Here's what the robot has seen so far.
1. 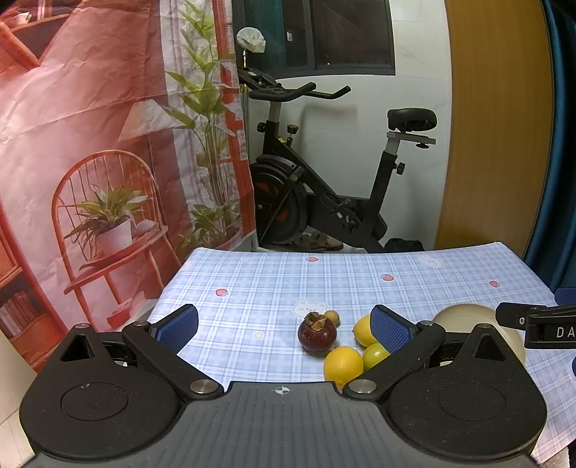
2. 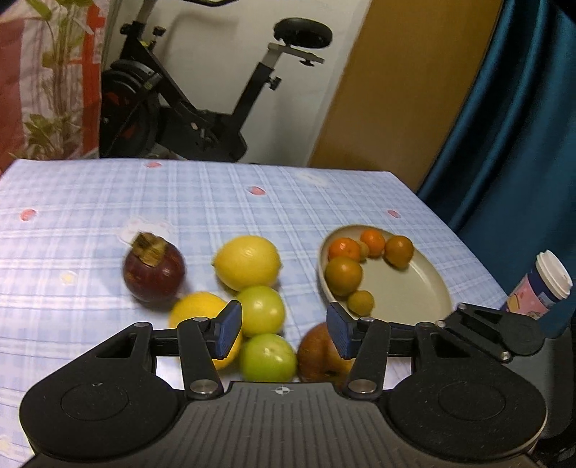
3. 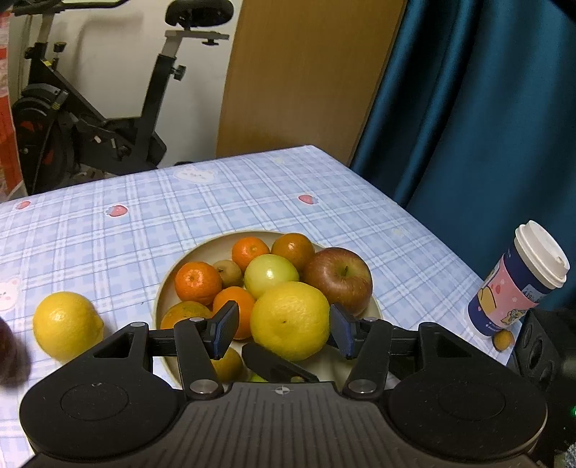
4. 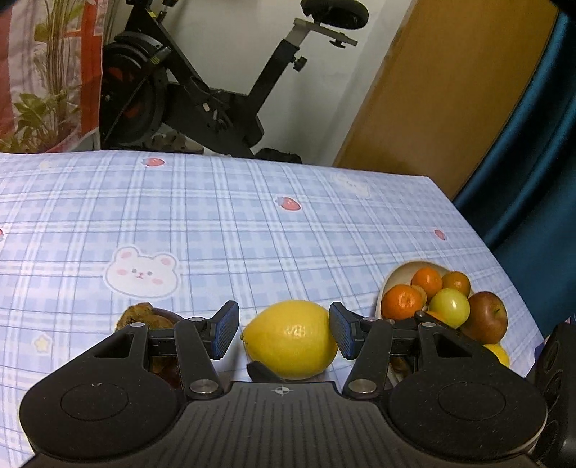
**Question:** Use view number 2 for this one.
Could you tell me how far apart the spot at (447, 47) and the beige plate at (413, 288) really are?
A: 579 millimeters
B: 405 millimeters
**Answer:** A

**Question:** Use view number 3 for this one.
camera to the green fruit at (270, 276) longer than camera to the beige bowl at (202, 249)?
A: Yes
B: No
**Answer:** B

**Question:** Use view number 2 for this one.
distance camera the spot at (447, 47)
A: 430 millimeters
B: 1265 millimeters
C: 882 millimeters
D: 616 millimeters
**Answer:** A

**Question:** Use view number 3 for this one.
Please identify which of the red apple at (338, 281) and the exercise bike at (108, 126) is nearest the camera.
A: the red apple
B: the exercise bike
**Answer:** A

